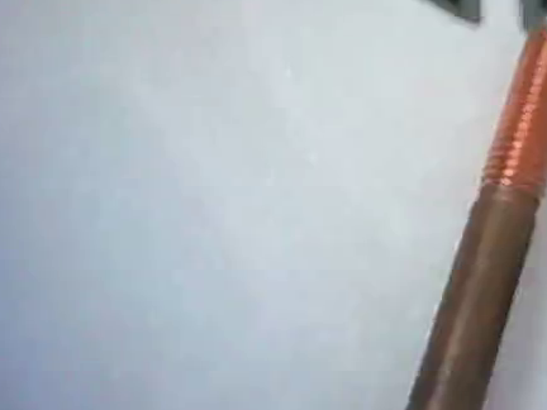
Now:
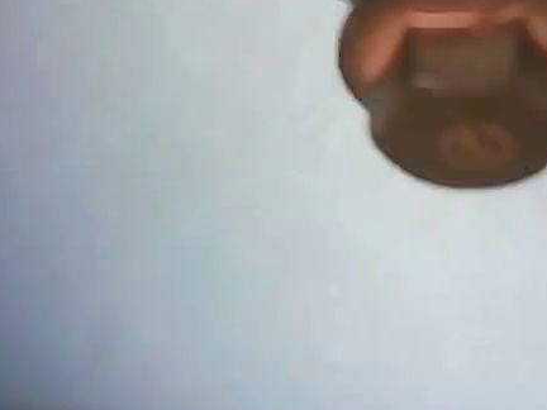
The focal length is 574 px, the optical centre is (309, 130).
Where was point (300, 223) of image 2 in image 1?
[251, 101]
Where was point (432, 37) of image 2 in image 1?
moved
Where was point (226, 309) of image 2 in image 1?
[160, 205]
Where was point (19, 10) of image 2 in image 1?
out of view
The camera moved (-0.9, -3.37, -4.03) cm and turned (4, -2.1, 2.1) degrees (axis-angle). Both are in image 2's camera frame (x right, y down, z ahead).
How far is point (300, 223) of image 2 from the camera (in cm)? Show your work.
Match in image 1: (251, 101)
Lens distortion: small
Without the rotation = (251, 101) rotated by (-4, 2.1, -2.1) degrees = (272, 143)
Disparity in y = 143 - 223 = -80 px
Pixels from centre = 143 - 130 = 13 px
Depth = (focal length * move down - pixels from centre * move ahead) / disparity = (574 * (-3.37) - 13 * (-4.03)) / (-80) = (-1934.38 - (-52.39)) / (-80) = -1881.99 / (-80) = 23.5 cm
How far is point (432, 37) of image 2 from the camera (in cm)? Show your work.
Match in image 1: it moved, so can't triangulate
Depth by eye: about 6.6 cm
